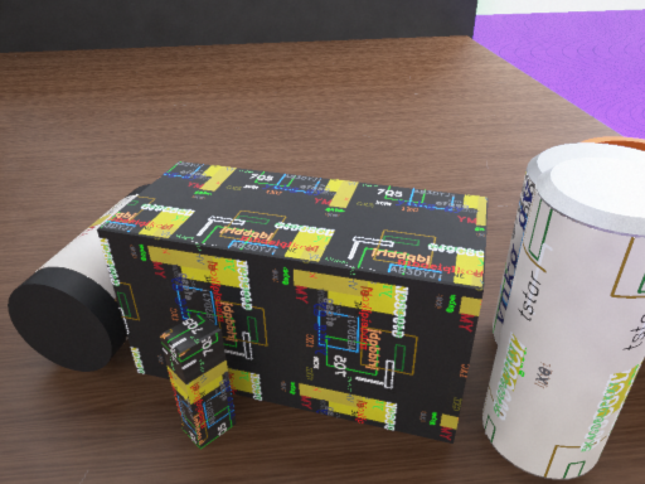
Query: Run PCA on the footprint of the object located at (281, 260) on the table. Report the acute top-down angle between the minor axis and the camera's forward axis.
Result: ~16°.
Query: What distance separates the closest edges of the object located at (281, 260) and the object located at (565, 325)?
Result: ~1.2 cm.
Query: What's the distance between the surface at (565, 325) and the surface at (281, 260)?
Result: ~11.0 cm.
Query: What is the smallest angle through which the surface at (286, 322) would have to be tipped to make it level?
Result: ~90°.
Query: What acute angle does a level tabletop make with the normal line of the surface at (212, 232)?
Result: ~90°.
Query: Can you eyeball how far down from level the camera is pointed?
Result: ~33°.
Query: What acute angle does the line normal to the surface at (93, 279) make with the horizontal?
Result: ~56°.
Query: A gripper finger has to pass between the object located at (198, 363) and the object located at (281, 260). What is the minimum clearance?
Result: ~0.9 cm.
